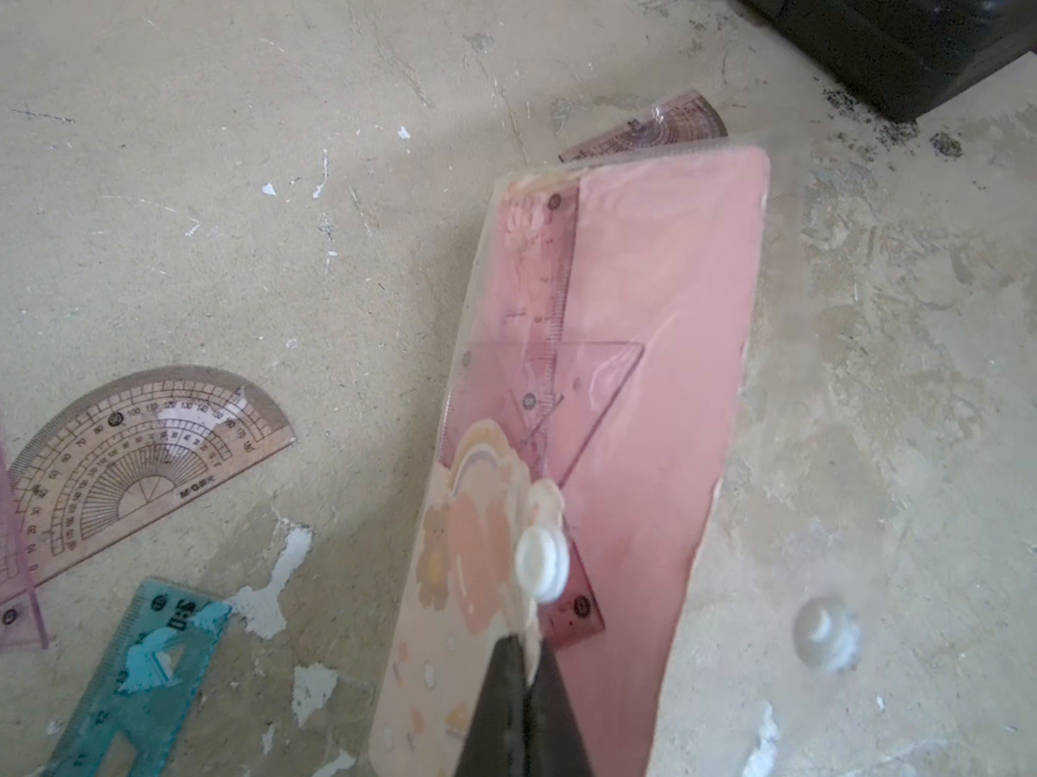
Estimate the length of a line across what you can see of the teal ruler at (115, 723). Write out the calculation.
Actual size: about 3.1 cm
Edge pixels: (78, 704), (170, 752)
Size in the image = sqrt((170 - 78)^2 + (752 - 704)^2) = 104 px
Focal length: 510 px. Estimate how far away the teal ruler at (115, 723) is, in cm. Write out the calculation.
Depth = focal length * actual size / size in the image = 510 * 3.1 / 104 = 15.2 cm
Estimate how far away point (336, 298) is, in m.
0.215
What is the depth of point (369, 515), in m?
0.178
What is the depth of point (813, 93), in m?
0.305
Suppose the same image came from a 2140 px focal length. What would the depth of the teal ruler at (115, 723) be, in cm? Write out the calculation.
Depth = focal length * actual size / size in the image = 2140 * 3.1 / 104 = 63.8 cm
